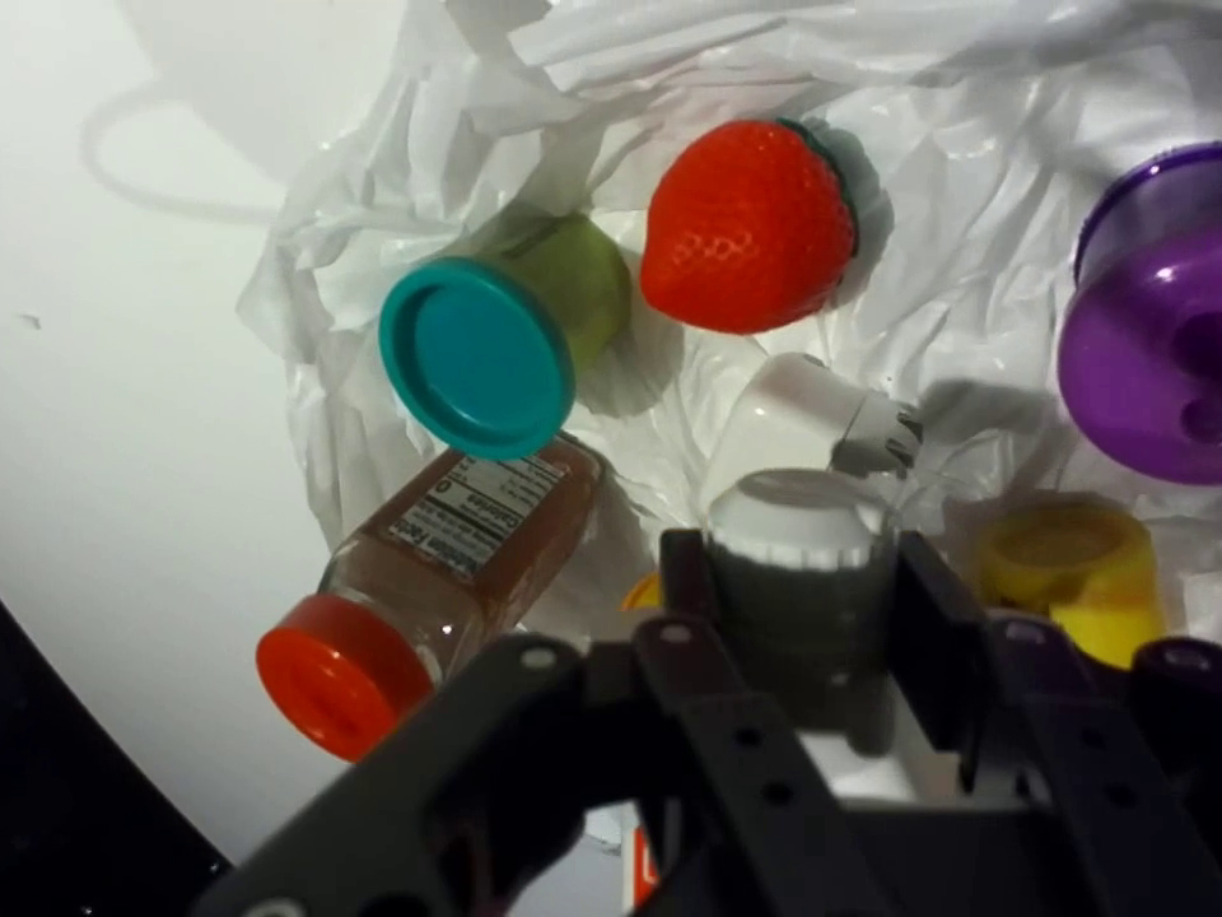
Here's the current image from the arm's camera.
Operator: To pick up the red strawberry, how wide is it across? Use a full sentence.
Robot: A grasp on the red strawberry requires a jaw opening of about 4.5 cm.
Operator: Determine whether the red-capped spice jar or the red strawberry is closer to the camera. Use a full sentence.
Robot: Between the red-capped spice jar and the red strawberry, the one more in the foreground is the red strawberry.
Operator: Taking depth into account, what's the distance between the red strawberry located at column 749, row 246 and the red-capped spice jar located at column 443, row 568? Use a full sentence.
Robot: The straight-line distance between the red strawberry located at column 749, row 246 and the red-capped spice jar located at column 443, row 568 is 11.3 cm.
